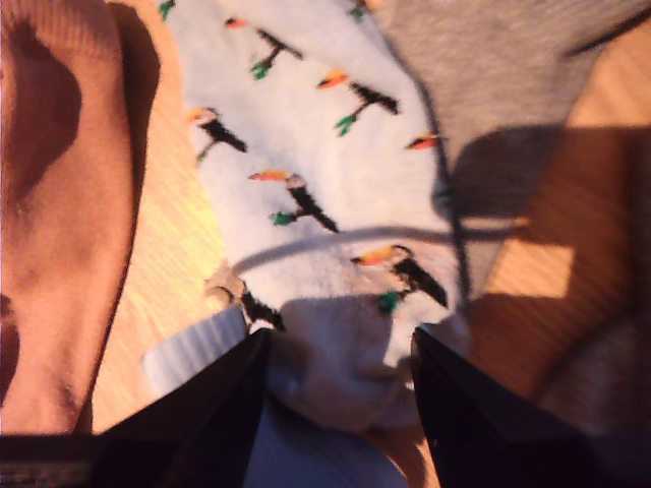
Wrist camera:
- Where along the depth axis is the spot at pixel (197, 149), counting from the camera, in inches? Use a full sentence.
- The spot at pixel (197, 149) sits 6.1 in from the camera.
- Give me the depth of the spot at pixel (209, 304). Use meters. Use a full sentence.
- From the lens, the spot at pixel (209, 304) is about 0.176 m away.
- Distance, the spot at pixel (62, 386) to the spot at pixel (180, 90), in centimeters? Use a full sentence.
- The distance of the spot at pixel (62, 386) from the spot at pixel (180, 90) is about 12.7 cm.
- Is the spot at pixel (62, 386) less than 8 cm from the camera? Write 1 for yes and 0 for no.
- 0
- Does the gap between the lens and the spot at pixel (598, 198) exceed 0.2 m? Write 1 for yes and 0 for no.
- 0
